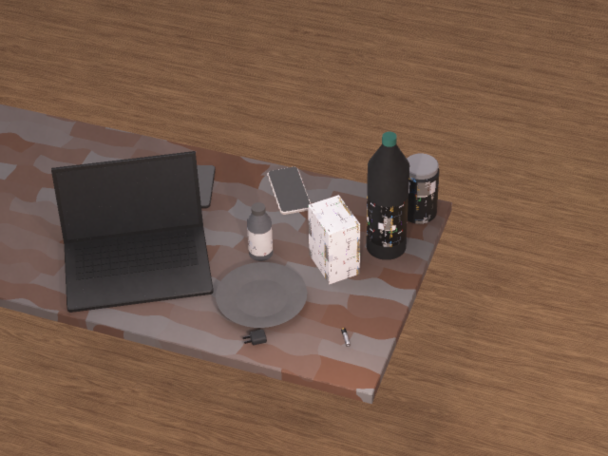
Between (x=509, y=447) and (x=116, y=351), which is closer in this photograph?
(x=509, y=447)

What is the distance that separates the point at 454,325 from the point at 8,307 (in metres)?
1.530

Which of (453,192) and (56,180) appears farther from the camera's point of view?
(453,192)

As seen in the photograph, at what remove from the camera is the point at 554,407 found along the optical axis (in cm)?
373.4

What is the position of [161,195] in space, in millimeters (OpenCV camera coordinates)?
(-313, -72, 2951)

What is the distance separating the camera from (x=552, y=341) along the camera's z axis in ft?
12.837

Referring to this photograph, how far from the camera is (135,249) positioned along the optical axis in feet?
9.713

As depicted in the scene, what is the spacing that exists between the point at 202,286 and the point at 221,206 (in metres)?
0.269

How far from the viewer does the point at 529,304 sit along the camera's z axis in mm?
4023

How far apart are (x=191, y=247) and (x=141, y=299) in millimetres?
185

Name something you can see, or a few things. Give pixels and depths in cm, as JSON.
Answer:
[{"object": "phone", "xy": [289, 190], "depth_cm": 309.9}, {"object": "box", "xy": [333, 239], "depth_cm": 280.2}]

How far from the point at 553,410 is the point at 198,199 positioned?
1319 mm

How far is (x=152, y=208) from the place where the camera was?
2.966m

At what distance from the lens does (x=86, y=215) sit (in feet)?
9.675

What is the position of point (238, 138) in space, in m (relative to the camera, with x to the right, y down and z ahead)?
(-0.223, -0.308, 4.627)

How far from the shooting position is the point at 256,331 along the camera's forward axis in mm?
2766

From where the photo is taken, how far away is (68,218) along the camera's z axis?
2.947 metres
